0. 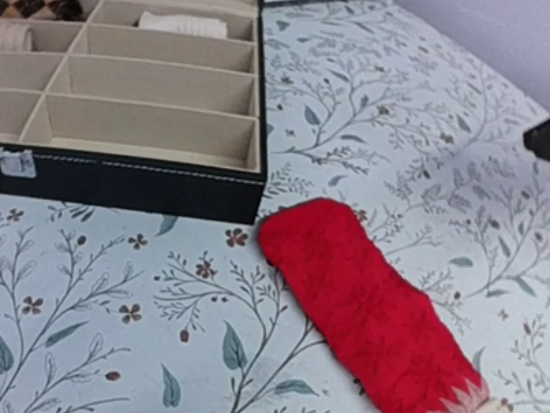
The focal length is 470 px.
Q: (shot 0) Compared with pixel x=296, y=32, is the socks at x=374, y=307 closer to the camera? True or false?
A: true
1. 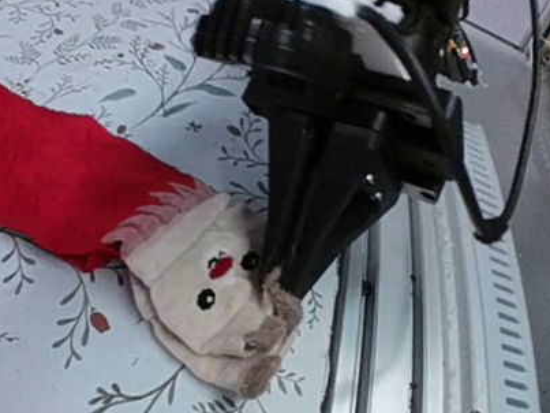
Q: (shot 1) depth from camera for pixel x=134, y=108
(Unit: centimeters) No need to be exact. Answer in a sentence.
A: I'd say 28 cm.
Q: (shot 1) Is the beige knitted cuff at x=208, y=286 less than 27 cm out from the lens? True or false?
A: true
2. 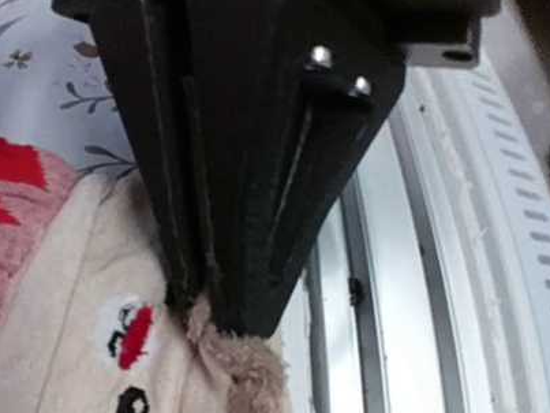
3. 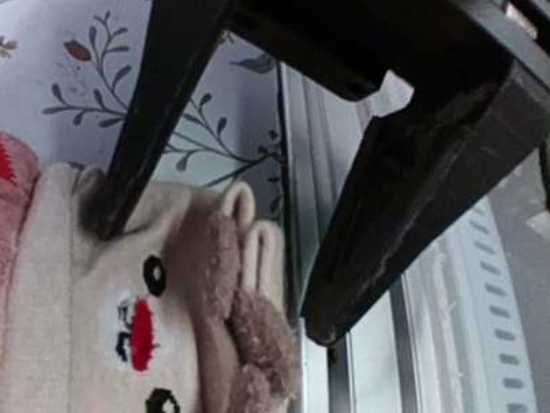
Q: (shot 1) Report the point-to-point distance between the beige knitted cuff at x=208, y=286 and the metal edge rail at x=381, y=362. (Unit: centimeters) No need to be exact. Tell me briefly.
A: ~9 cm
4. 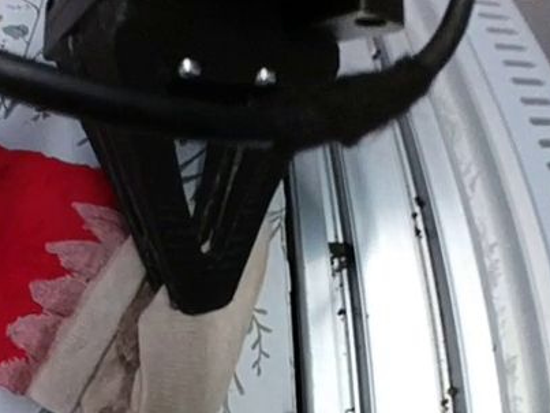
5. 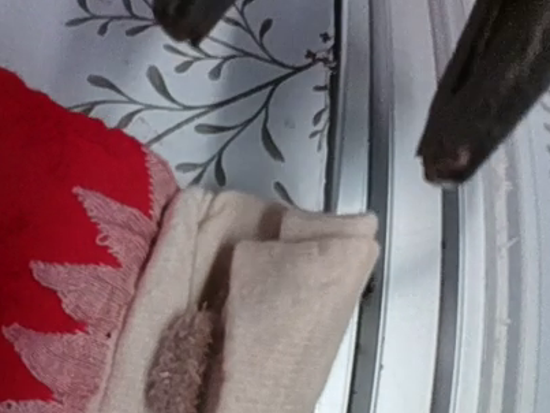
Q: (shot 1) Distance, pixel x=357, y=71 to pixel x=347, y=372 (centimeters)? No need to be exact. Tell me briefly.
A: Best guess: 13 cm.
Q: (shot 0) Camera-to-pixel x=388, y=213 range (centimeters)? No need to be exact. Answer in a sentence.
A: The camera is 38 cm from pixel x=388, y=213.
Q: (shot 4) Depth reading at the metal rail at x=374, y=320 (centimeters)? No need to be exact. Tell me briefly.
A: Close to 14 cm.
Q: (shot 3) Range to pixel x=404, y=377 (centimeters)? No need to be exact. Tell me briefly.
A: About 14 cm from the camera.
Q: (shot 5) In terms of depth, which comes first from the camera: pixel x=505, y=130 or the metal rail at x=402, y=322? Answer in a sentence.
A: Pixel x=505, y=130 is closer.
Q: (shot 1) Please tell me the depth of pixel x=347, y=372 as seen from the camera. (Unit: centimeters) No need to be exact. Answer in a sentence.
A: I'd say 20 cm.
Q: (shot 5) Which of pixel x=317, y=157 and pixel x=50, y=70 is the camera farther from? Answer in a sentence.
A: Pixel x=317, y=157 is farther.
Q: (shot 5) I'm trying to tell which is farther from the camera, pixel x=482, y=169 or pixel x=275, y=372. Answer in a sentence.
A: Pixel x=482, y=169 sits farther back.
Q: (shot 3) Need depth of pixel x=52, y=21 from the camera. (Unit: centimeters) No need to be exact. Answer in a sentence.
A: The camera is 14 cm from pixel x=52, y=21.
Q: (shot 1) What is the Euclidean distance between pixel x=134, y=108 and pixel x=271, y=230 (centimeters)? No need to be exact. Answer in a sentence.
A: It's about 14 cm.
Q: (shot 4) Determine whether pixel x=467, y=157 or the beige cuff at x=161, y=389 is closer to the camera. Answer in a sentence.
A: I'd say the beige cuff at x=161, y=389.
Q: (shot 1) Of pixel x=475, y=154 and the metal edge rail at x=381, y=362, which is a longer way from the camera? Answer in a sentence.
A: Pixel x=475, y=154 is further away.
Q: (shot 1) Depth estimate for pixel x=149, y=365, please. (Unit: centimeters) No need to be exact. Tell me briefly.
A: Roughly 18 cm.
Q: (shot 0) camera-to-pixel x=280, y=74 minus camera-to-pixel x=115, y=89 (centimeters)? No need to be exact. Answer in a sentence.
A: It's 11 cm deeper.
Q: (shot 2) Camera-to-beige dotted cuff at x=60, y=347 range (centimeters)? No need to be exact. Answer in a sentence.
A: That's 8 cm.
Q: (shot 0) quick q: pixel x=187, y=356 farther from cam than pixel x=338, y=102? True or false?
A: false
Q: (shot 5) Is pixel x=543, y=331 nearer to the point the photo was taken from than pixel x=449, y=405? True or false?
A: false
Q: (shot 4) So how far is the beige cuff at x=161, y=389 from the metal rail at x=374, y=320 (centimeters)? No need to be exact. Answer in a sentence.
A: They're about 7 cm apart.
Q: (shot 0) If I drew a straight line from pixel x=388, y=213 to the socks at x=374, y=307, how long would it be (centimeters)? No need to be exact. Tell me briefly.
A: About 11 cm.
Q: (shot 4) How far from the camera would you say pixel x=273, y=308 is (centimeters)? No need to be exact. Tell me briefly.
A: Looks like 14 cm.
